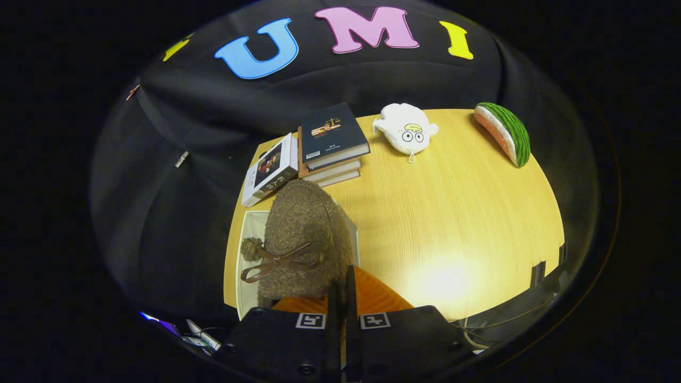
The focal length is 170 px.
Can you measure the spot at pixel [256, 201] to the spot at pixel [293, 258]? Measure in millimetres. Leave out the unit.
Answer: 479
Point to the white plush toy, then give the depth in millimetres. Write skip for anything that's not in the picture.
Answer: [407, 130], 418 millimeters
Is a slanted boxed book in the frame? Yes or no?
Answer: yes
Find a brown fuzzy shoe. Give the pixel, then the depth in millimetres. Write skip for anything that's not in the picture.
Answer: [305, 239], 131 millimeters
Where in the image can you see the wooden table? Write skip for anything that's not in the picture.
Answer: [453, 213]
